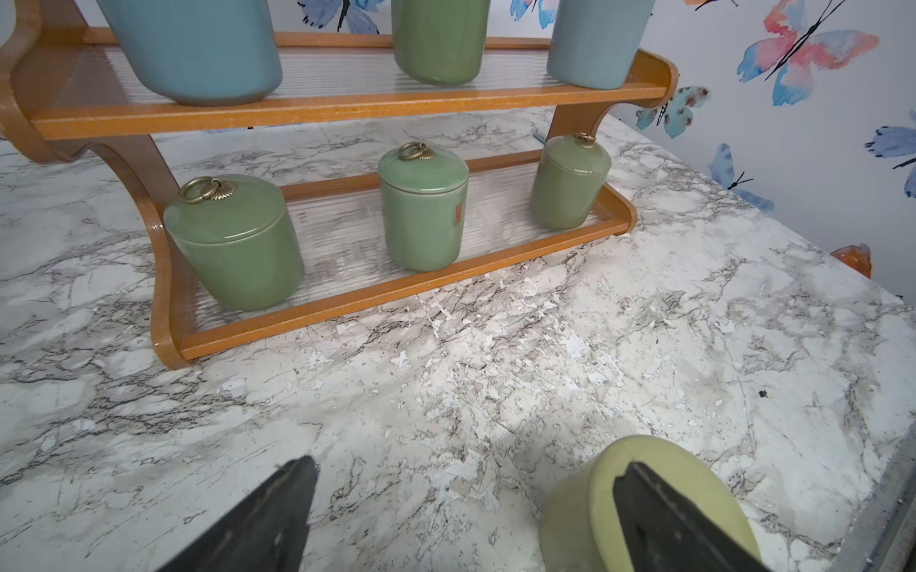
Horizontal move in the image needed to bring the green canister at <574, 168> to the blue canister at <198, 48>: left.
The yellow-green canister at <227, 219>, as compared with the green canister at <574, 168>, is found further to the left in the image.
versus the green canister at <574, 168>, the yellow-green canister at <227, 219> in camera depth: closer
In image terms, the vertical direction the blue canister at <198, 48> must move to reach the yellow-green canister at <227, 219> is down.
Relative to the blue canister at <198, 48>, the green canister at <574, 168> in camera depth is farther.
